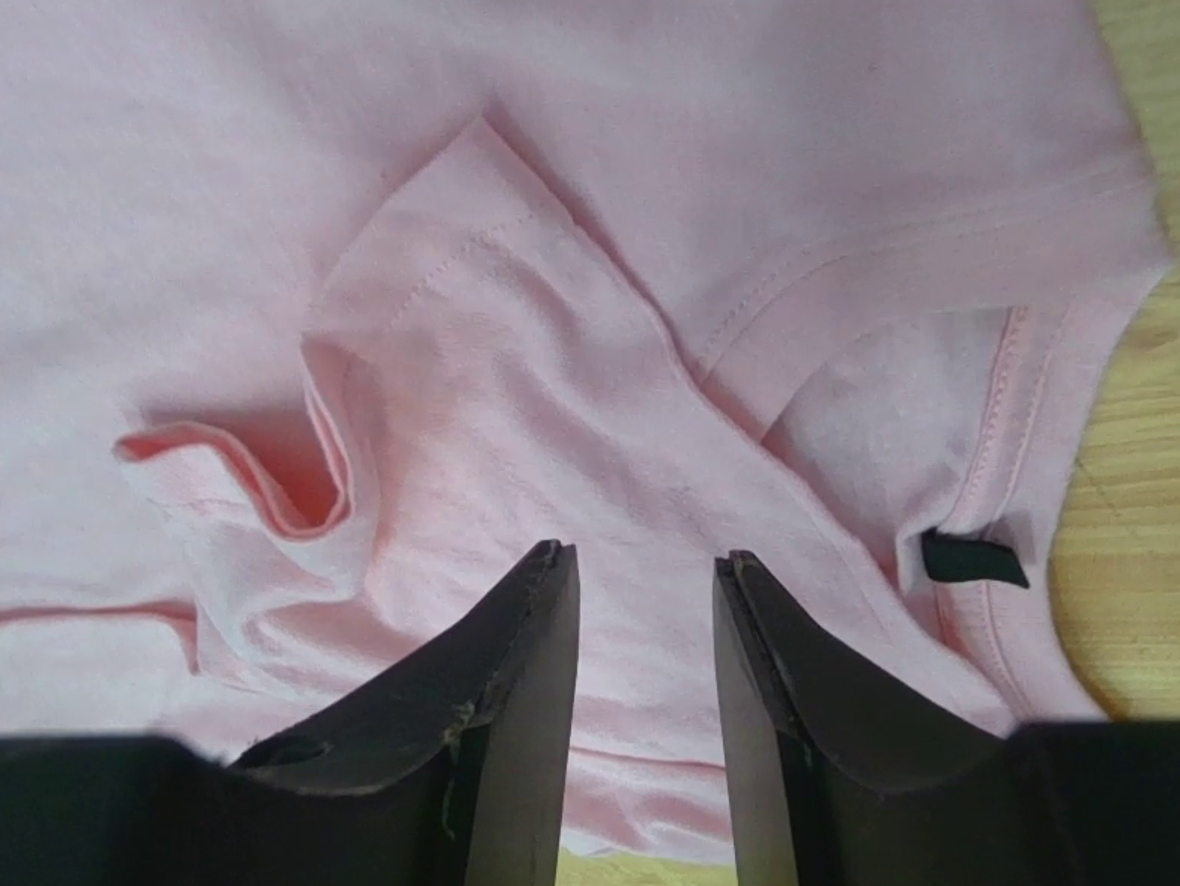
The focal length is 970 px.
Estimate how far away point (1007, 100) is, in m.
0.147
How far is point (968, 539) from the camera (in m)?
0.199
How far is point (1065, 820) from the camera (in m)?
0.032
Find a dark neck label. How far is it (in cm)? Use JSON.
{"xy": [974, 560], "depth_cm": 19.9}
